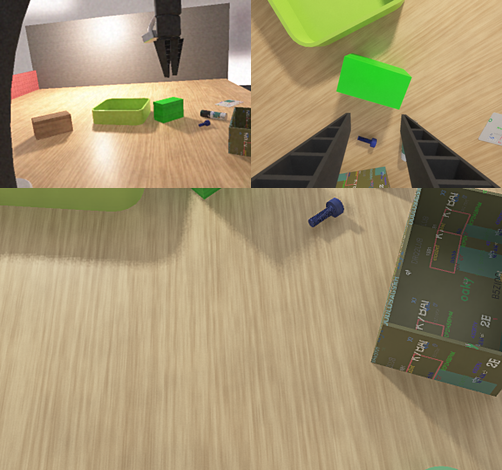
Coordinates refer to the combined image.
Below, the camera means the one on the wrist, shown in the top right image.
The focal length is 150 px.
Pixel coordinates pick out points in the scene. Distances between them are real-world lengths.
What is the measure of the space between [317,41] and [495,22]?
9.15 inches

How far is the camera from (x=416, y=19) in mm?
203

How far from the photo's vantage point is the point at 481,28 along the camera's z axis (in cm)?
20.6

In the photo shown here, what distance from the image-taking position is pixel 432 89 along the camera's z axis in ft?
0.770

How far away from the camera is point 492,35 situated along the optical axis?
209mm

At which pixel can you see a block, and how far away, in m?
(373,81), 0.174 m

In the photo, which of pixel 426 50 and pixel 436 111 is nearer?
pixel 426 50

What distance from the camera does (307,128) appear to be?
0.258 meters

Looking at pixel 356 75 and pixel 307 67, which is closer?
pixel 356 75

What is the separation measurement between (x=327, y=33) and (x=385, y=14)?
3.22 inches

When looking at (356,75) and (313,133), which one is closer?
(356,75)

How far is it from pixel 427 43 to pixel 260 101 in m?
0.272

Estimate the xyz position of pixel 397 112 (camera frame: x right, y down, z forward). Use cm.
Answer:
(3.4, 3.0, 24.7)

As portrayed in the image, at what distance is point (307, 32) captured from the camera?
0.678 feet

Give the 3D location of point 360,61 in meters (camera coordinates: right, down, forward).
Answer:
(-0.017, -0.036, 0.167)

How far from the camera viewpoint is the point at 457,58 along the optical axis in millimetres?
219

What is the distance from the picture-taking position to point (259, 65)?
0.224 m

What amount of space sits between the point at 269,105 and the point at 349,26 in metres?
0.188

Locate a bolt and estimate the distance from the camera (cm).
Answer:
[368,141], 25.4 cm
